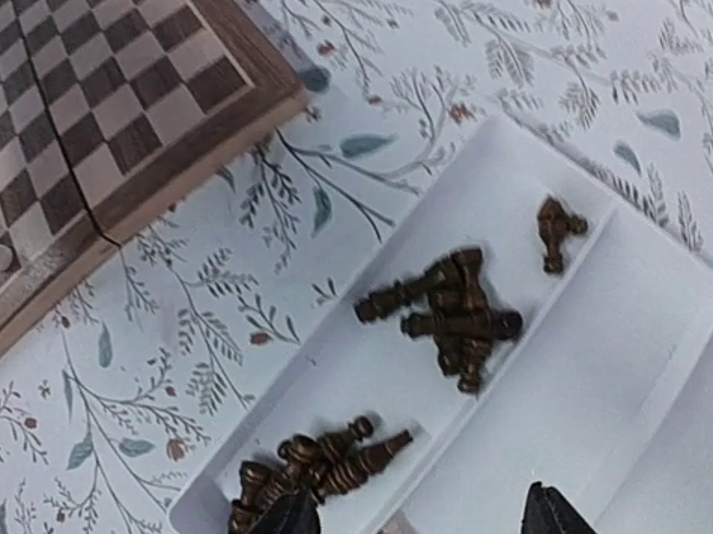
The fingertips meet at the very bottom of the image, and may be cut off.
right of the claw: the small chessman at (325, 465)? no
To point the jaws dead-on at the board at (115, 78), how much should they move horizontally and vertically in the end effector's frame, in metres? left by 0.188 / up by 0.069
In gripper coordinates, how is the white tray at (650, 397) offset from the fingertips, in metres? right by 0.127 / down by 0.087 / forward by 0.126
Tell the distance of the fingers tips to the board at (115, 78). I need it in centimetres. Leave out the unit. 31.1
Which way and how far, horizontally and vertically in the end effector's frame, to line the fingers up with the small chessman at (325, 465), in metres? left by 0.041 / down by 0.103
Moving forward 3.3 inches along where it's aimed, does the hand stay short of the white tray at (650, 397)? yes
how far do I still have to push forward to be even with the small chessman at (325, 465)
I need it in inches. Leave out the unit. 4.0
